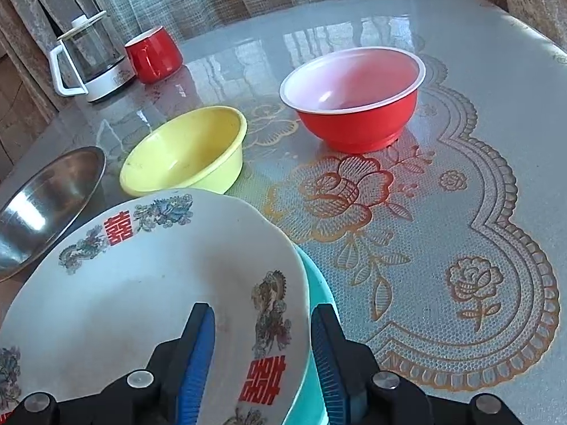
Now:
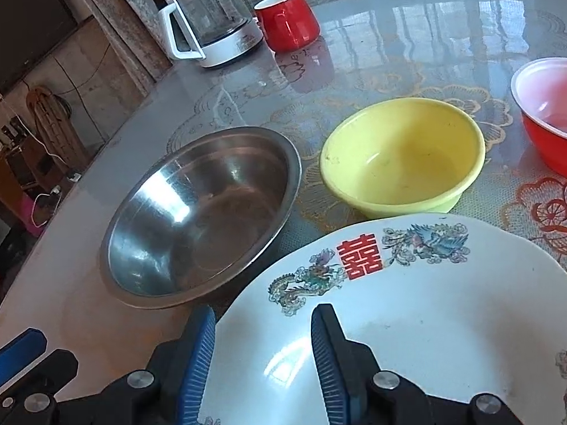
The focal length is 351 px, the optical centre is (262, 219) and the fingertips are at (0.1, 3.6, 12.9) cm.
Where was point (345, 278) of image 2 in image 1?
[108, 244]
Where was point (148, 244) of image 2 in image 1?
[15, 247]
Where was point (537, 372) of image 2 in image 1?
[241, 307]
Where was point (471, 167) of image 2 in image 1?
[225, 150]
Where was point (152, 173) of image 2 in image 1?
[17, 193]
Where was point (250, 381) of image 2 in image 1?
[41, 321]
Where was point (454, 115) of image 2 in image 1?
[234, 115]
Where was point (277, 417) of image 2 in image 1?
[56, 345]
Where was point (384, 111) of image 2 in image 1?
[184, 121]
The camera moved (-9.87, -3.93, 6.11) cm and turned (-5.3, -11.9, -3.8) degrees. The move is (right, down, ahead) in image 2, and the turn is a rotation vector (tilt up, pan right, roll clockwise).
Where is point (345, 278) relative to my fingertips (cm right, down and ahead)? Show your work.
Match in image 1: (108, 244)
Lens distortion: too large to triangulate
Depth ≈ 17.4 cm
Right of the camera = (x - centre x) · depth / focal length = (345 - 262) · 17.4 / 351 = 4.1 cm
Down from the camera = (y - centre y) · depth / focal length = (278 - 219) · 17.4 / 351 = 2.9 cm
Offset = (right, down, depth) - fingertips = (4.1, 2.9, 17.4) - (0.1, 3.6, 12.9) = (4.0, -0.7, 4.5) cm
Between the fingers? no
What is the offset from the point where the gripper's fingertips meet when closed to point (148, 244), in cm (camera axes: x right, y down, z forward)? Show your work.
Match in image 1: (15, 247)
Lens distortion: large, but it has little effect on this depth
Corrected for the turn = (15, 247) rotated by (5.3, 11.9, 3.8) degrees = (111, 201)
Shift in y = 201 - 244 = -43 px
Pixels from centre = 201 - 219 = -18 px
Depth = (focal length · move down - pixels from centre · move ahead) / shift = (351 · (-3.93) - (-18) · 6.11) / (-43) = (-1379.43 - (-109.98)) / (-43) = -1269.45 / (-43) = 29.5 cm
Right of the camera ≈ -10.0 cm
Down from the camera ≈ 2.2 cm
Offset = (right, down, depth) - fingertips = (-10.0, 2.2, 29.5) - (0.1, 3.6, 12.9) = (-10.1, -1.4, 16.6) cm
Between the fingers? no
